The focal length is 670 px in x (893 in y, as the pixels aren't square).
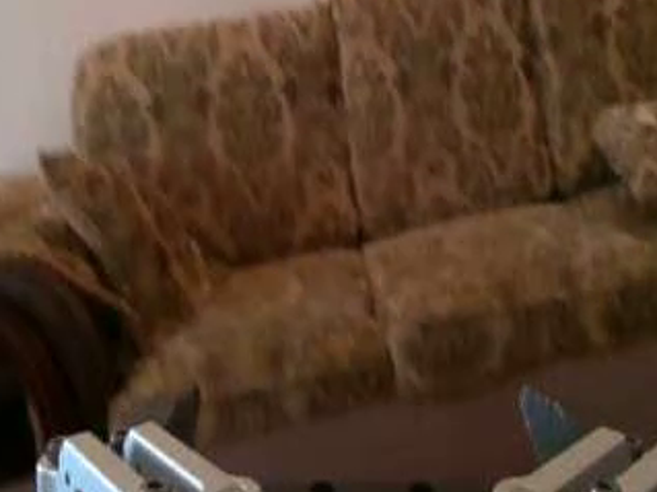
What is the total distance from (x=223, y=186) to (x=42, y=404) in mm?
663

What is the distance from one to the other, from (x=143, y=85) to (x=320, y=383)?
0.891m

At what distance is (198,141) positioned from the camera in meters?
1.775

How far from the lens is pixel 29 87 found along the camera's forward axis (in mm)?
2049

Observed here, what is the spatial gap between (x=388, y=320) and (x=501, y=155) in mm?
675

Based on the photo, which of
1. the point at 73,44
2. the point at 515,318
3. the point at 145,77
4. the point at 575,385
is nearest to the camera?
the point at 575,385

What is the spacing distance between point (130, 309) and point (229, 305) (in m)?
0.217

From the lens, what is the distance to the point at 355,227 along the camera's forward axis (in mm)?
1788

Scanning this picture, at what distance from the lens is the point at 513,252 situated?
137.8 centimetres

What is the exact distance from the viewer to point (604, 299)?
123.0 cm

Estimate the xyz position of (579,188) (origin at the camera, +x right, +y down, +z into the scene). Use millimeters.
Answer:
(670, -118, 1783)

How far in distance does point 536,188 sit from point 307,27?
2.291 ft

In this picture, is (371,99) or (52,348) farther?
(371,99)

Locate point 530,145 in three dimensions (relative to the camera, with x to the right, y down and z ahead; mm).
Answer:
(543, -206, 1795)

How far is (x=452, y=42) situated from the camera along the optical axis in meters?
1.796

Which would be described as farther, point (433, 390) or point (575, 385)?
point (433, 390)

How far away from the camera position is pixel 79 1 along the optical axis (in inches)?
79.46

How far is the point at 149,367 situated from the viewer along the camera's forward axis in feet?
4.260

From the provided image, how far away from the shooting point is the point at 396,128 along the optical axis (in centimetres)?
179.2

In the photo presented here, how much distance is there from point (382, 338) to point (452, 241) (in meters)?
0.355

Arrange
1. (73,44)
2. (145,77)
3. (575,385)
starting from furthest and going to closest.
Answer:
(73,44) → (145,77) → (575,385)

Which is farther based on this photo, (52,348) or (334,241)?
(334,241)

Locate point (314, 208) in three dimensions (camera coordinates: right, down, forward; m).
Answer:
(-0.038, -0.077, 1.782)
